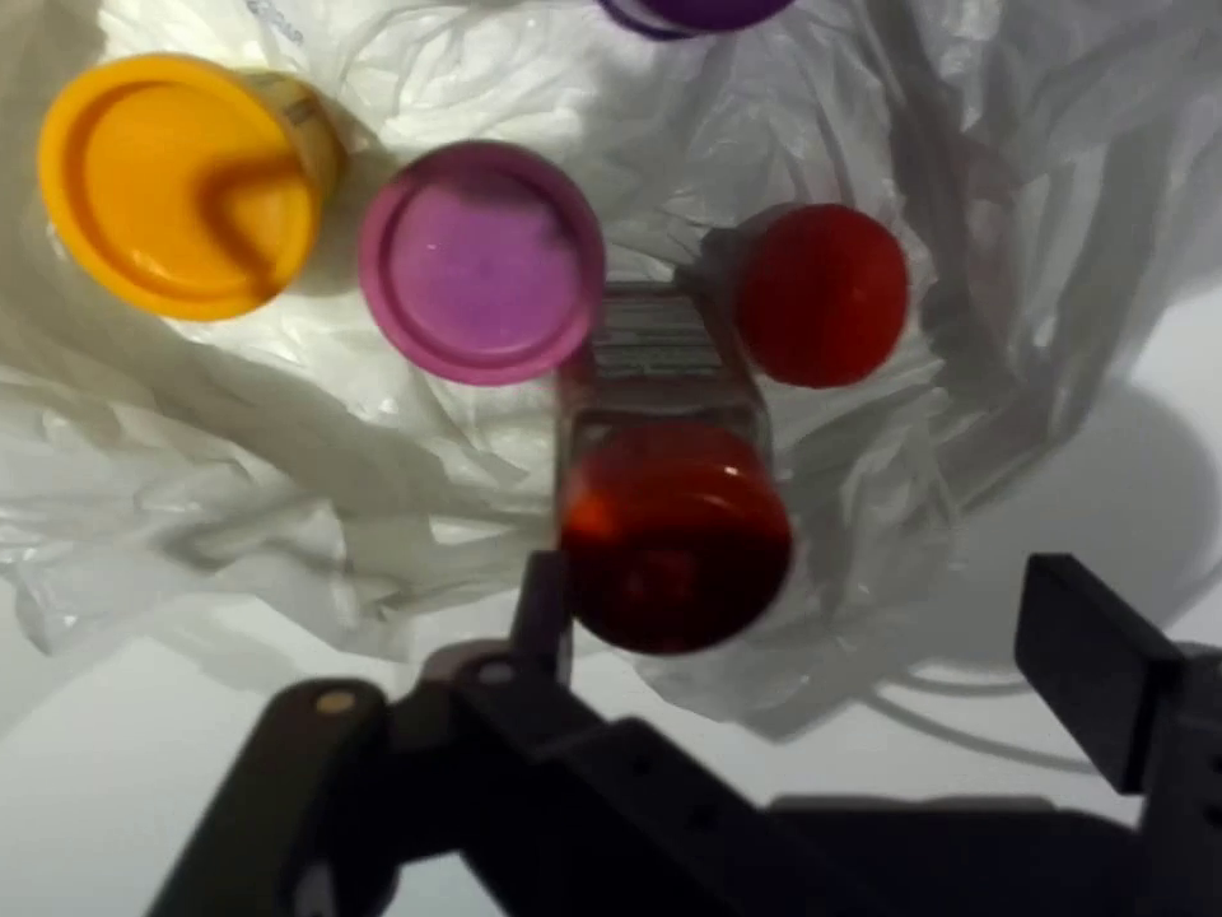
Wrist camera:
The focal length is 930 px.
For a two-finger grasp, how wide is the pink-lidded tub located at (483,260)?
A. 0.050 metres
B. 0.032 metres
A
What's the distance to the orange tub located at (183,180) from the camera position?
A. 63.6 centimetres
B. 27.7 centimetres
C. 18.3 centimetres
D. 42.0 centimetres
C
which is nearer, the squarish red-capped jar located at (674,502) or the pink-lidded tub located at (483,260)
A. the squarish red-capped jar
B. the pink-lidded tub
A
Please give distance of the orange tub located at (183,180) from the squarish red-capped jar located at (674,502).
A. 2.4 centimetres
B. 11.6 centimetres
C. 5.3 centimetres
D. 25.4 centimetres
B
